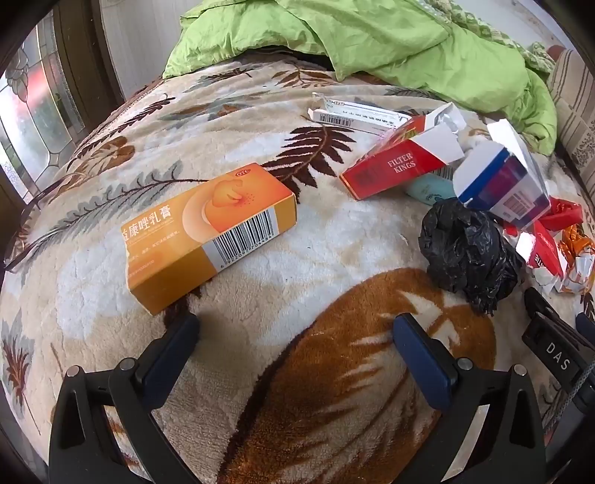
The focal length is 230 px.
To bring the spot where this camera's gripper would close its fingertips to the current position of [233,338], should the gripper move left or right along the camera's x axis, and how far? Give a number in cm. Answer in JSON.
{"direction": "left", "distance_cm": 3.0}

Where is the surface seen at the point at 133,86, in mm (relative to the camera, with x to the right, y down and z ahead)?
(-679, -671, 581)

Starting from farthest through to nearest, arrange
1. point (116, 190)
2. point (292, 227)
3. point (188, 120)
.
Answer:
point (188, 120)
point (116, 190)
point (292, 227)

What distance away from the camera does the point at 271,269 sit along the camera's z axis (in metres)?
0.123

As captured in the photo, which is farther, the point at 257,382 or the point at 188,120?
the point at 188,120

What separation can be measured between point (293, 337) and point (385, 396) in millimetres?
53

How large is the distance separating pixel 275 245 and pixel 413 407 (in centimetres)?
11.6

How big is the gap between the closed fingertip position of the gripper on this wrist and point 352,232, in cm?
5.8

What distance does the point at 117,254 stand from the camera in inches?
4.97

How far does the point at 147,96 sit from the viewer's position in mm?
346

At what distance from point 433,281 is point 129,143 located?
36.5cm

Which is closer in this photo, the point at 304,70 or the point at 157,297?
the point at 157,297

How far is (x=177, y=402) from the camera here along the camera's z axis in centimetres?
7.9

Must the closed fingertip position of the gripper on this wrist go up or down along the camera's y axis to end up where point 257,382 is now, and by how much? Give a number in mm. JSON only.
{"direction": "down", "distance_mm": 25}

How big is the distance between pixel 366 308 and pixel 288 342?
4.3cm

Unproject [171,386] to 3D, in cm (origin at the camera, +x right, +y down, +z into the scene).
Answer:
(-5.0, 5.6, 7.0)

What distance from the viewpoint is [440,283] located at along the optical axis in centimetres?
11.3

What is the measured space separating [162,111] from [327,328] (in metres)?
0.396

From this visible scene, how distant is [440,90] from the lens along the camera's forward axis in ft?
1.085

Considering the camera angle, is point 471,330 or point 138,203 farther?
point 138,203

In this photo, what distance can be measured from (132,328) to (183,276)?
0.047 metres

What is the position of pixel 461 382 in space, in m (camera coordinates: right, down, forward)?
(0.055, 0.045, 0.051)

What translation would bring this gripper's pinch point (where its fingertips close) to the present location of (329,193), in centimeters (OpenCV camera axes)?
(2.4, -7.4, 2.9)

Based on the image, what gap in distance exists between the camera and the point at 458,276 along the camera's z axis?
0.098 meters

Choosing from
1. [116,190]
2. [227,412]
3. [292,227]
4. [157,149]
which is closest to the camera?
[227,412]

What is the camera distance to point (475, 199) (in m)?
0.074

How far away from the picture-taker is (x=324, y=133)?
205 millimetres
